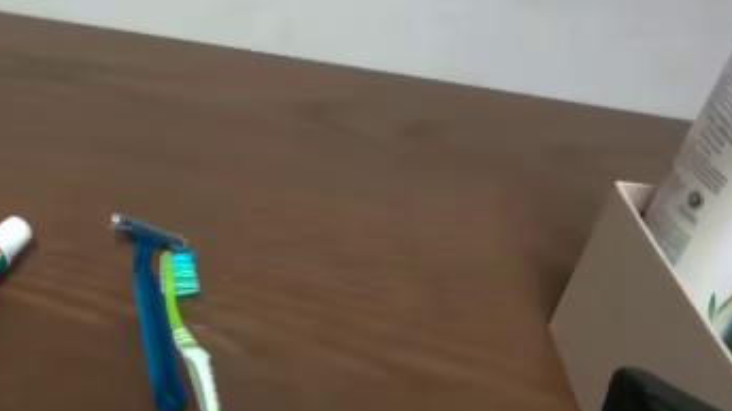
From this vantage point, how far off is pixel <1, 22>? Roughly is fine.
It's about 57 centimeters away.
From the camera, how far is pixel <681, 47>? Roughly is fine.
Roughly 60 centimeters from the viewpoint.
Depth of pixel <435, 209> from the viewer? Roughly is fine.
46 centimeters, roughly.
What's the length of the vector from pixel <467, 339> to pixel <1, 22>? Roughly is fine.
The distance is about 49 centimeters.
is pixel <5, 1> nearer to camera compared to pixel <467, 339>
no
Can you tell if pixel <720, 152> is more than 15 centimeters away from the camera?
yes
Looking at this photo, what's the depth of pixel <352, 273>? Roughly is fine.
39 centimeters, roughly.
